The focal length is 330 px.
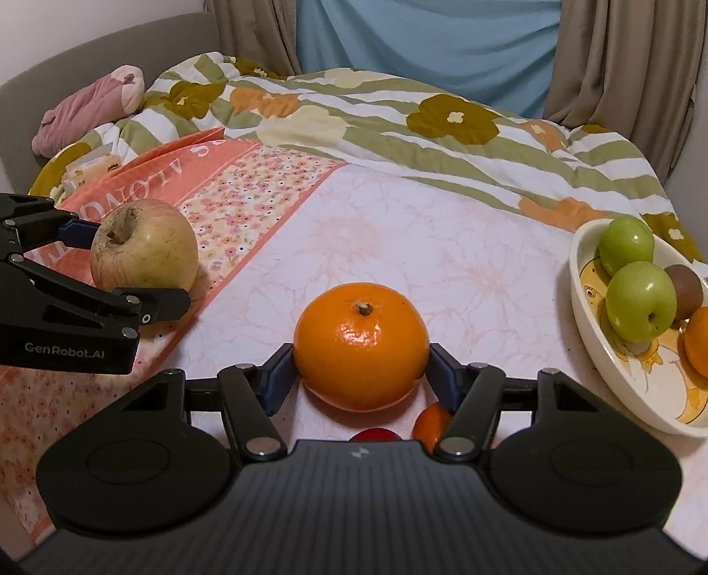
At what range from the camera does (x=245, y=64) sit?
1140mm

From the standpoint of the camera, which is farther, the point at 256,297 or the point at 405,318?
the point at 256,297

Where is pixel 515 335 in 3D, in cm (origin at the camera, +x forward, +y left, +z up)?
(18.2, -9.5, -3.9)

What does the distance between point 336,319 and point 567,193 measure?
2.372ft

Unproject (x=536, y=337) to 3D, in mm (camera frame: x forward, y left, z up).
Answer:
(181, -111, -41)

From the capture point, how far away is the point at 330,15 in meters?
1.156

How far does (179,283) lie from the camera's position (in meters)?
0.164

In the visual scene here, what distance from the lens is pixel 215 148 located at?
0.331m

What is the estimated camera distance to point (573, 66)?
808mm

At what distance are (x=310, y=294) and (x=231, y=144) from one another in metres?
0.241

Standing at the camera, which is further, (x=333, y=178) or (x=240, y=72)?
(x=240, y=72)

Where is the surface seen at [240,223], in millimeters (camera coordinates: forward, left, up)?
(250, 94, 39)

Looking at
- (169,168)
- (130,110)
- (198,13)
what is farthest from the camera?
(198,13)

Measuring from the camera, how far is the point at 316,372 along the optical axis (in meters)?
0.120

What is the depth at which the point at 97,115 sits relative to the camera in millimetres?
636

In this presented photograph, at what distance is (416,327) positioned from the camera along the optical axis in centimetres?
12.6

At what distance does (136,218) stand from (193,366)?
0.290 feet

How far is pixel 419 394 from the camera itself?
15.8 centimetres

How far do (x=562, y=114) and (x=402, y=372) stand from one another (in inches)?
50.69

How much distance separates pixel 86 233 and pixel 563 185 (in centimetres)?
82.0

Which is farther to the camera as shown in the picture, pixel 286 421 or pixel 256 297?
pixel 256 297

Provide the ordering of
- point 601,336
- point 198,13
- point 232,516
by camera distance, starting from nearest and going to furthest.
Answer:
1. point 232,516
2. point 601,336
3. point 198,13

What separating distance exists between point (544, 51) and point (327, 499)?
152.8 centimetres
